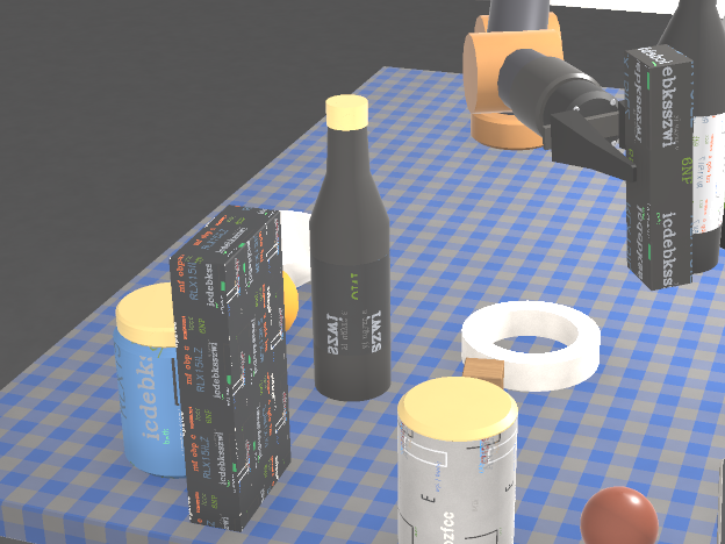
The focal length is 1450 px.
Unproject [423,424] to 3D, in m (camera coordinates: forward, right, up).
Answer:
(0.865, 0.036, -0.091)

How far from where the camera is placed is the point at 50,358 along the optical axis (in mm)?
1180

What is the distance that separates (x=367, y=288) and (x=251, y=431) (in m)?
0.170

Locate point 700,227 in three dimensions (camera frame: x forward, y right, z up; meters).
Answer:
(1.287, 0.301, 0.040)

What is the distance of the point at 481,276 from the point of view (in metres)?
1.309

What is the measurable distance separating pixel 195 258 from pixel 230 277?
0.024m

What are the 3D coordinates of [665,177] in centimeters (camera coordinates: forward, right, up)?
(110.3, 23.1, 7.2)

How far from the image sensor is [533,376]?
1.113 metres

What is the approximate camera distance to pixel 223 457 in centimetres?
93.5

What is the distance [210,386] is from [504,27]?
0.603 meters

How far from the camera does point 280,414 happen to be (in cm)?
99.9

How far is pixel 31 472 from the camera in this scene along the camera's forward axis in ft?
3.369

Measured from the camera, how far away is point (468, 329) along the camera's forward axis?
1.163 m

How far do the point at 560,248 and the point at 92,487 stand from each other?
544 mm

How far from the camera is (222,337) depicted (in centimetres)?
89.6

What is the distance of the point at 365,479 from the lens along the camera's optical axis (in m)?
1.011
